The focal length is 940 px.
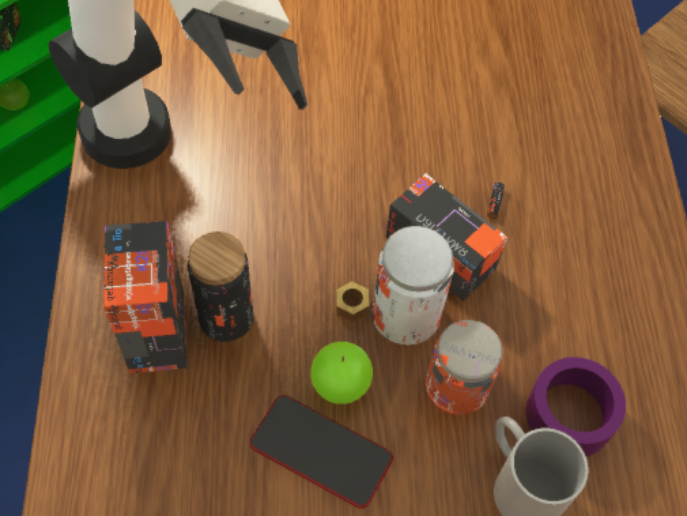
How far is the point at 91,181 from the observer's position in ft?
4.008

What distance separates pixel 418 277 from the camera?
1001 millimetres

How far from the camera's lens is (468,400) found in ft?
3.398

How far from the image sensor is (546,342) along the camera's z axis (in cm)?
112.7

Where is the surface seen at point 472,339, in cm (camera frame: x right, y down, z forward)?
(13.9, 8.8, 101.0)

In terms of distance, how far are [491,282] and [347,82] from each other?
14.30 inches

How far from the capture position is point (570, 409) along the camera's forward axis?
1085 millimetres

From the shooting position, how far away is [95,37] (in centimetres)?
103.9

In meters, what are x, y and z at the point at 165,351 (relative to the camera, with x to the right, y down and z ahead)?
(-0.197, 0.104, 1.052)

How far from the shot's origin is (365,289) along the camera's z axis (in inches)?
44.58

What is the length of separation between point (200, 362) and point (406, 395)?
240 millimetres

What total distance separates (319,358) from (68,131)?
150.3cm

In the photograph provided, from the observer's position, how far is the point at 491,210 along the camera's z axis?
3.952 ft

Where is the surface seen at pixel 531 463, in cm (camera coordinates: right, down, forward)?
(20.9, 22.9, 104.6)

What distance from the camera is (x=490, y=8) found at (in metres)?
1.405

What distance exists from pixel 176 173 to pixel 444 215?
0.359 m

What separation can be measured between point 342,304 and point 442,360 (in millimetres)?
171
